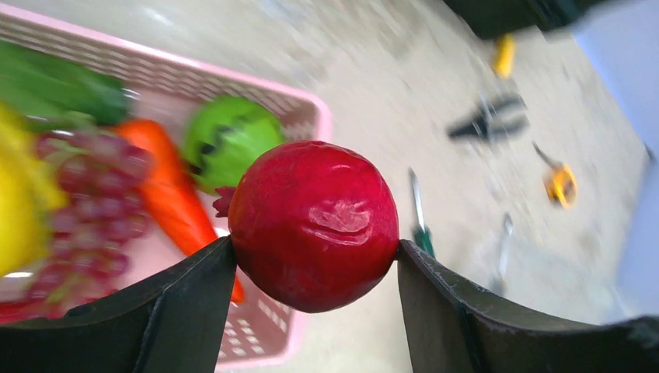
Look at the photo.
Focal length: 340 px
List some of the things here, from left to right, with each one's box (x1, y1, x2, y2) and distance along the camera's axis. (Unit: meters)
- pink plastic basket: [0, 3, 331, 371], 0.264 m
- yellow banana: [0, 102, 68, 211], 0.199 m
- green cucumber: [0, 41, 130, 125], 0.198 m
- purple grape bunch: [27, 129, 152, 317], 0.219 m
- orange carrot: [113, 119, 244, 303], 0.251 m
- black pliers: [447, 95, 528, 141], 0.483 m
- yellow handled tool: [492, 34, 516, 78], 0.486 m
- yellow handled tool: [533, 142, 577, 208], 0.577 m

